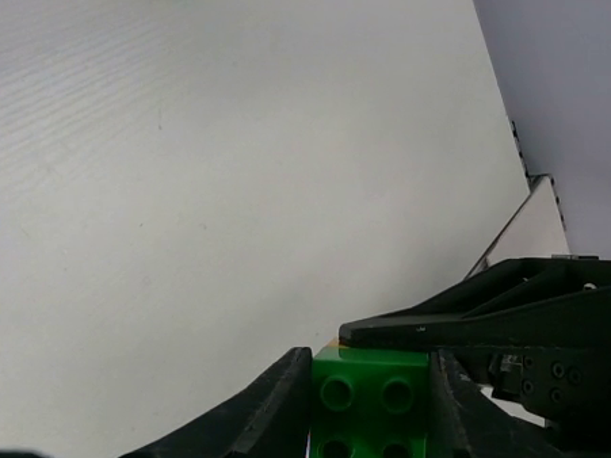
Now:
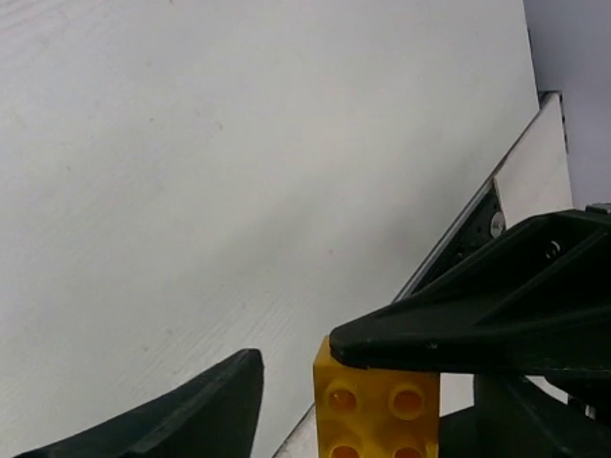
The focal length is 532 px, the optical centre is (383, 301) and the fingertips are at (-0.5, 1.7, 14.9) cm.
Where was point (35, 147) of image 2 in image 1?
[37, 253]
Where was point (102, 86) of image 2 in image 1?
[97, 199]
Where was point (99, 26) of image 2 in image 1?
[96, 152]
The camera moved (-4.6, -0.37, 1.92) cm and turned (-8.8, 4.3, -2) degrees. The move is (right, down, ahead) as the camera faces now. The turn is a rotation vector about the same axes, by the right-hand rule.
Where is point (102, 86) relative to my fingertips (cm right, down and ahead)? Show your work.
In image 1: (97, 199)
Lens distortion: small
Without the rotation = (97, 199) rotated by (8.8, -4.3, 2) degrees = (34, 92)
Shift in x = 34 - 102 = -68 px
Pixels from centre = 34 - 383 = -349 px
Depth = (focal length * move right - pixels from centre * move ahead) / shift = (532 * (-4.6) - (-349) * 1.92) / (-68) = (-2447.2 - (-670.08)) / (-68) = -1777.12 / (-68) = 26.1 cm
Right of the camera ≈ -14.0 cm
Down from the camera ≈ -10.8 cm
Offset = (right, down, depth) - fingertips = (-14.0, -10.8, 26.1) - (-0.5, 1.7, 14.9) = (-13.5, -12.5, 11.2) cm
Is that point where the fingertips would close? no
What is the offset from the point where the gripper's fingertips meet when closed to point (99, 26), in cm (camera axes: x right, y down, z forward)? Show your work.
In image 1: (96, 152)
Lens distortion: small
Without the rotation = (96, 152) rotated by (8.8, -4.3, 2) degrees = (30, 38)
Shift in x = 30 - 99 = -69 px
Pixels from centre = 30 - 383 = -353 px
Depth = (focal length * move right - pixels from centre * move ahead) / shift = (532 * (-4.6) - (-353) * 1.92) / (-69) = (-2447.2 - (-677.76)) / (-69) = -1769.44 / (-69) = 25.6 cm
Right of the camera ≈ -13.8 cm
Down from the camera ≈ -13.4 cm
Offset = (right, down, depth) - fingertips = (-13.8, -13.4, 25.6) - (-0.5, 1.7, 14.9) = (-13.3, -15.1, 10.7) cm
Is that point where the fingertips would close? no
